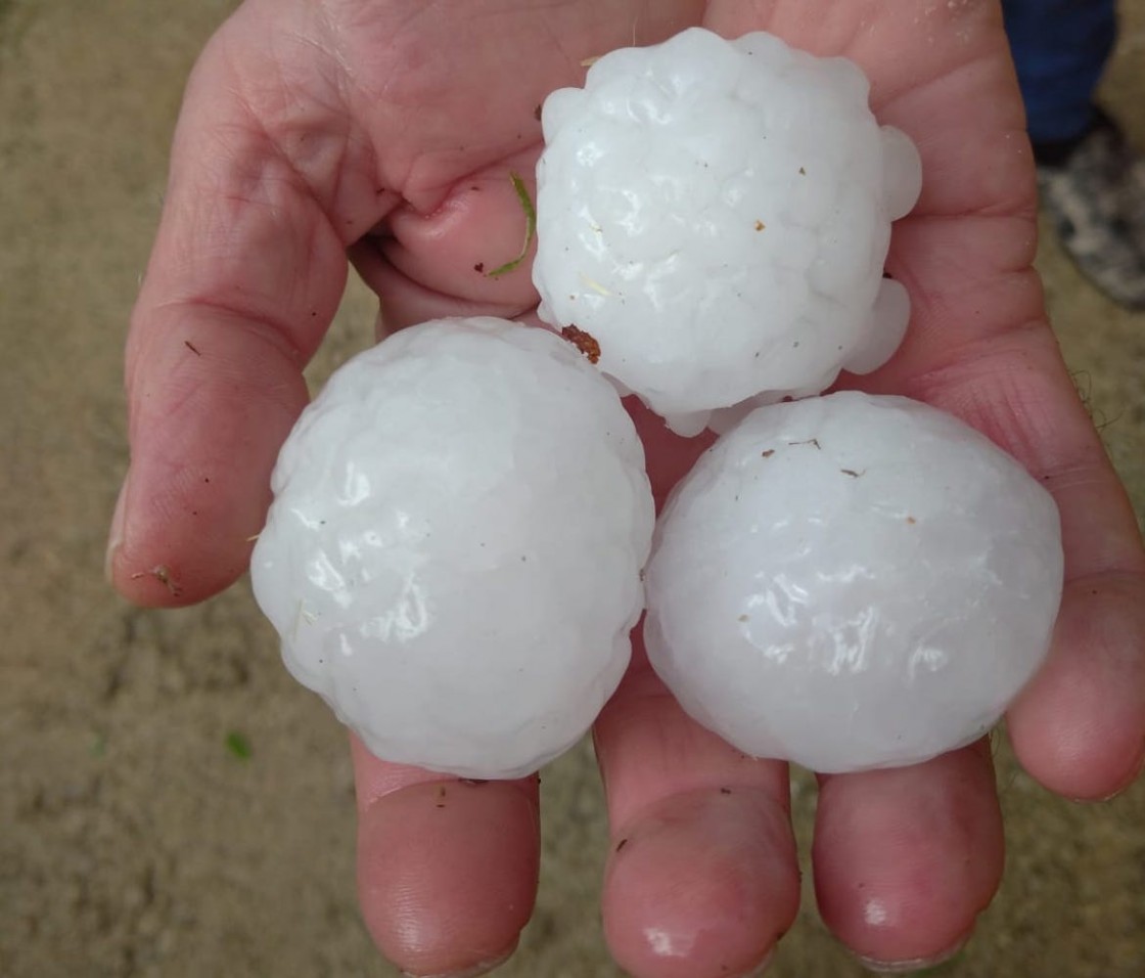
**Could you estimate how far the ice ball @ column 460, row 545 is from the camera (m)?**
About 0.194m.

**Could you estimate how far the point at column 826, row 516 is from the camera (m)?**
About 0.200m.

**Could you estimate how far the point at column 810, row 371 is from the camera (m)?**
About 0.216m.

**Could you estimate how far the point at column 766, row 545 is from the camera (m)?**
About 0.202m.

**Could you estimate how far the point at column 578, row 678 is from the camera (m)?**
About 0.199m.

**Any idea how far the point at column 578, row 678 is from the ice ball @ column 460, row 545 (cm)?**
Approximately 2.0cm.

